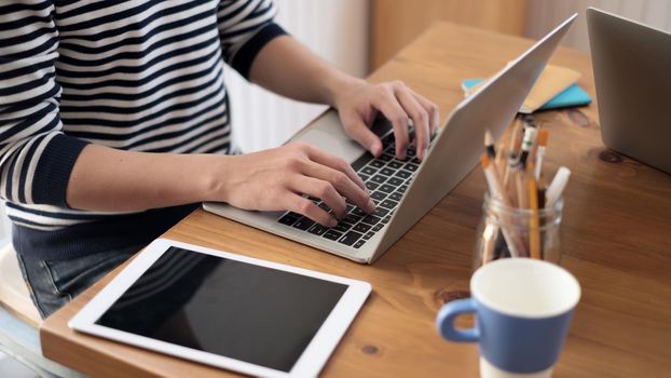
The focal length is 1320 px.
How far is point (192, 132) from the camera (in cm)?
200.4
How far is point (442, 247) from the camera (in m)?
1.572
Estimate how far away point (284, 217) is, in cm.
161.3
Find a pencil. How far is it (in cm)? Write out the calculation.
Position in the image: (504, 200)
Edge pixels: (483, 153), (518, 256)
Size in the image = sqrt((518 - 483)**2 + (256 - 153)**2) = 109 px
True size ~ 11.4 cm
Distance from the camera = focal length * true size / size in the image = 1320 * 11.4 / 109 = 138.1 cm
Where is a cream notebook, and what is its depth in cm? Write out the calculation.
Position in the image: (544, 86)
Edge pixels: (466, 95), (579, 76)
Size in the image = sqrt((579 - 466)**2 + (95 - 76)**2) = 115 px
True size ~ 16.7 cm
Distance from the camera = focal length * true size / size in the image = 1320 * 16.7 / 115 = 191.7 cm
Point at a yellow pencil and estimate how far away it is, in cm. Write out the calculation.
Position in the image: (533, 213)
Edge pixels: (531, 162), (535, 257)
Size in the image = sqrt((535 - 531)**2 + (257 - 162)**2) = 95 px
True size ~ 10.0 cm
Distance from the camera = focal length * true size / size in the image = 1320 * 10.0 / 95 = 138.9 cm
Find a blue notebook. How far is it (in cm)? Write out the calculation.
Position in the image: (555, 102)
Edge pixels: (462, 84), (591, 100)
Size in the image = sqrt((591 - 462)**2 + (100 - 84)**2) = 130 px
True size ~ 18.9 cm
Distance from the camera = focal length * true size / size in the image = 1320 * 18.9 / 130 = 191.9 cm
